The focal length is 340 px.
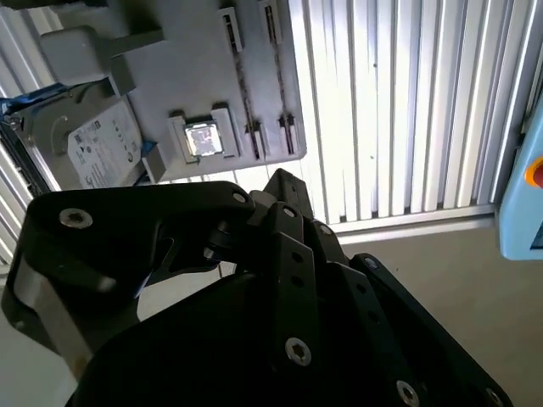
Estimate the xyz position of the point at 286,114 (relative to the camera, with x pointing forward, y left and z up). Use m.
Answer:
(0.345, -0.016, 0.090)

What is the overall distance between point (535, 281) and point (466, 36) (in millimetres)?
379

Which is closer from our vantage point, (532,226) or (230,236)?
(230,236)

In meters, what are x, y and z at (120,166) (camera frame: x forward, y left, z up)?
(0.310, 0.139, 0.034)

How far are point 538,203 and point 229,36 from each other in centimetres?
36.8

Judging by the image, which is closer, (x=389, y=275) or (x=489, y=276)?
(x=389, y=275)

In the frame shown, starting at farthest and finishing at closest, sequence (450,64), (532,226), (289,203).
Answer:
1. (532,226)
2. (450,64)
3. (289,203)

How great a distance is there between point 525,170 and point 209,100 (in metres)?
0.333

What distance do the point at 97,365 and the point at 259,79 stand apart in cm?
31.4

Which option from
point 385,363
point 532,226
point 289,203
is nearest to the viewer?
point 385,363

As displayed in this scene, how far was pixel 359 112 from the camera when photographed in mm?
352

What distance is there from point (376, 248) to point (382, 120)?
7.10 inches

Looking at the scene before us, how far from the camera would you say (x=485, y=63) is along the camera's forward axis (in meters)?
0.324

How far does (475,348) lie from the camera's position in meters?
0.579

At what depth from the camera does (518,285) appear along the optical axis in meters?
0.488

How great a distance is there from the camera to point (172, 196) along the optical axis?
0.096 metres

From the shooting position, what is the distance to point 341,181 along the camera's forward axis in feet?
1.305

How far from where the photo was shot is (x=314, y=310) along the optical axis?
75 mm

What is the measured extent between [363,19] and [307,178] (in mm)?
172

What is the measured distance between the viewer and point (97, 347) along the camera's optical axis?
64 mm

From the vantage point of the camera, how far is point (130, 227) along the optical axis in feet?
0.263

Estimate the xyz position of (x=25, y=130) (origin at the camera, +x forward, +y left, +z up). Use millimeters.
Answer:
(212, 157, 46)
